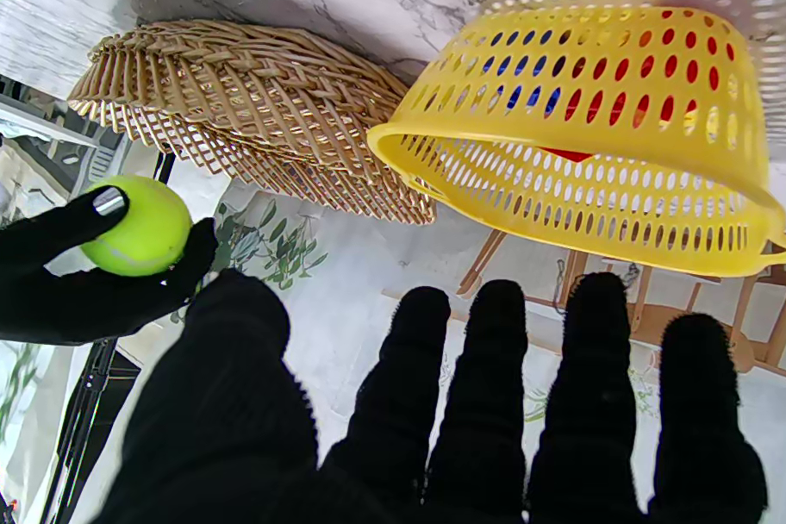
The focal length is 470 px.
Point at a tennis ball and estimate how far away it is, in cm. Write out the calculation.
Location: (136, 251)
Endpoints: (128, 276), (148, 179)
Apparent span = √((148 - 128)² + (276 - 179)²) = 99 px
True span ≈ 5.9 cm
Depth = focal length · true span / apparent span = 470 · 5.9 / 99 = 28.0 cm
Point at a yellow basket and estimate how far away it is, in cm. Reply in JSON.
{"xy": [577, 127], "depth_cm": 14.0}
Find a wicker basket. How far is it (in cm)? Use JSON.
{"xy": [251, 97], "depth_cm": 25.0}
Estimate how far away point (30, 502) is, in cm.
134.5
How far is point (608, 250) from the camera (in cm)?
28.0
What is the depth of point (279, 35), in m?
0.267
